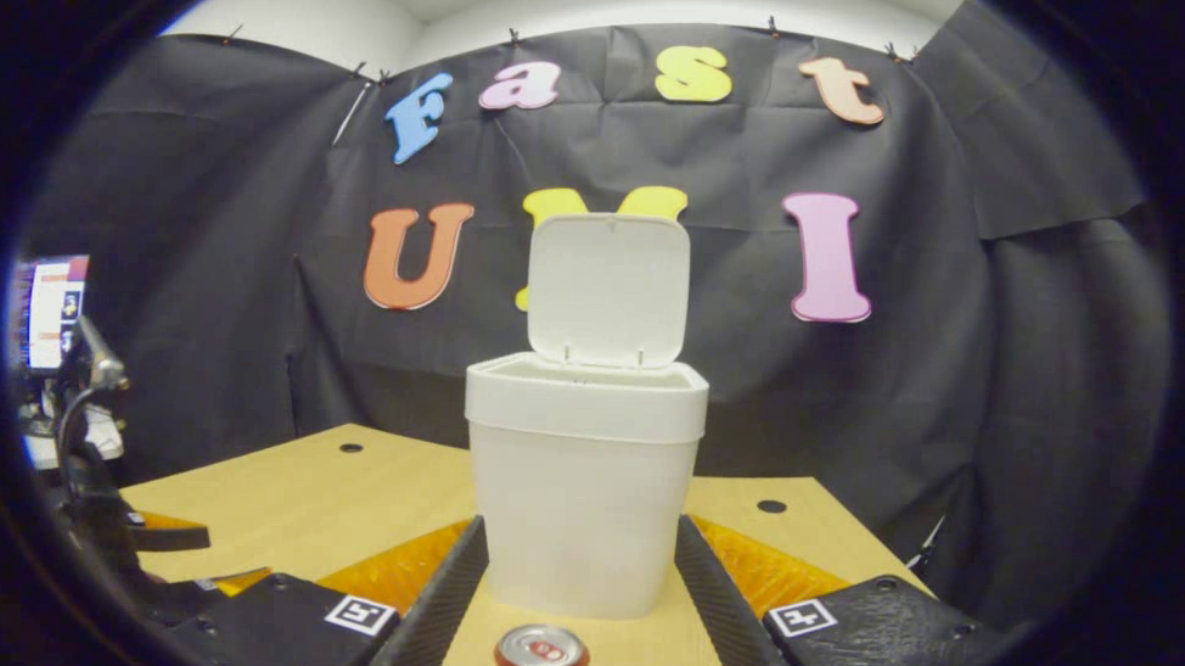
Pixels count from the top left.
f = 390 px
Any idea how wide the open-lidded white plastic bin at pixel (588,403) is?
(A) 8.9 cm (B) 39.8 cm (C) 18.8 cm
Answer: (C)
